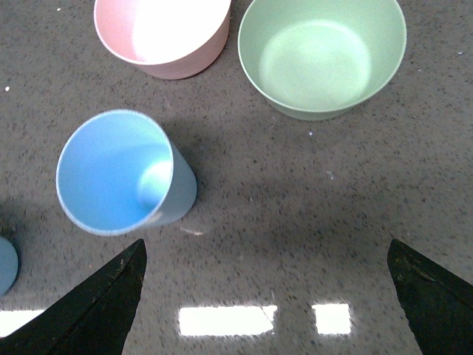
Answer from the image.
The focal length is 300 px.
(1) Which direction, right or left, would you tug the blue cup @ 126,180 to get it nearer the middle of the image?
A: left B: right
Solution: B
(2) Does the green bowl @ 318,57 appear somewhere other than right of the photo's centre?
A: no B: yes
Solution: A
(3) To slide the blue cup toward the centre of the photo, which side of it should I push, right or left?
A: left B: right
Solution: A
